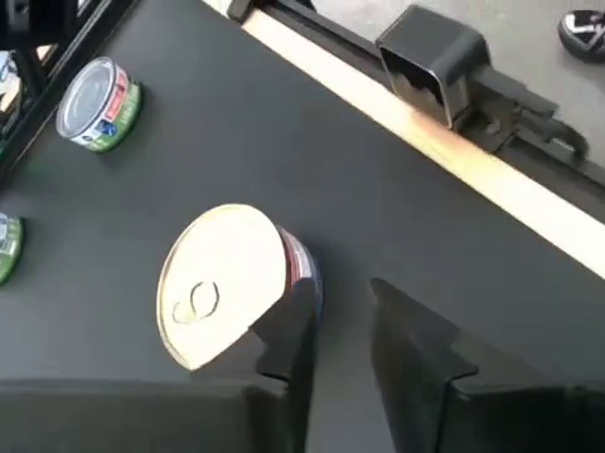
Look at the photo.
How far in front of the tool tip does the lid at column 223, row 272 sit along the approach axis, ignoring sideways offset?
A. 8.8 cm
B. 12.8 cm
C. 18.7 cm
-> A
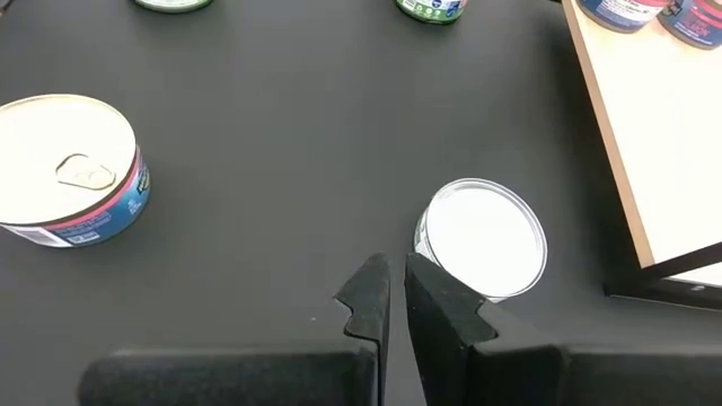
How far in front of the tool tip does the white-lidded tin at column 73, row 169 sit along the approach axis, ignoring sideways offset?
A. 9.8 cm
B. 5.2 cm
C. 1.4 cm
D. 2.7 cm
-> A
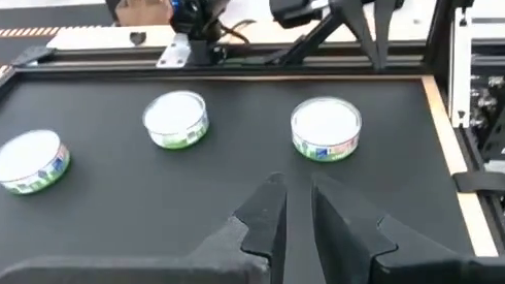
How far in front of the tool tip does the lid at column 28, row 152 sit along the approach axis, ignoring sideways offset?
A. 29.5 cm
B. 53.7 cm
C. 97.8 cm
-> A
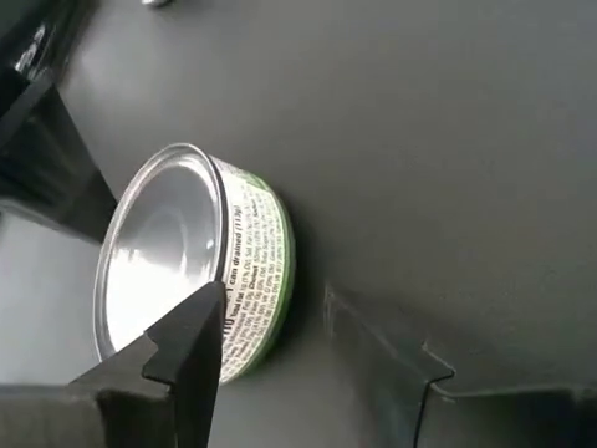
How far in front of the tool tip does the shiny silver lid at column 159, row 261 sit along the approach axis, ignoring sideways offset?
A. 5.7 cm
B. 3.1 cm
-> B
